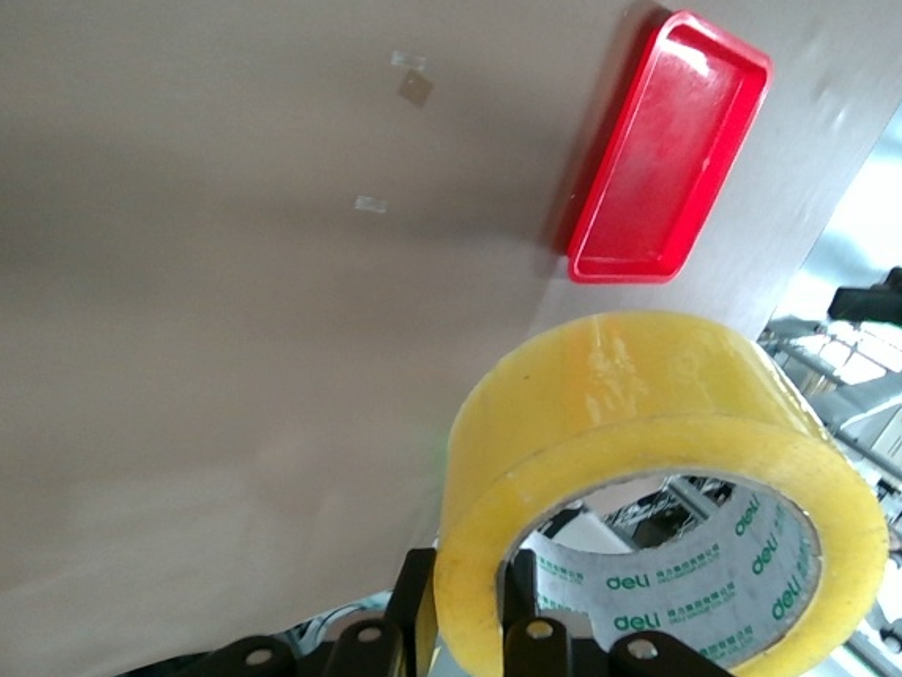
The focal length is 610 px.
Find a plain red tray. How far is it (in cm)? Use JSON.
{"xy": [672, 150], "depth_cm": 83.5}
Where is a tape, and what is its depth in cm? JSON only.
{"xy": [631, 425], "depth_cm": 12.8}
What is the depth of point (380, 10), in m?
0.491
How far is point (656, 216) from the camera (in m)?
0.896
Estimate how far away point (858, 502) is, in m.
0.137
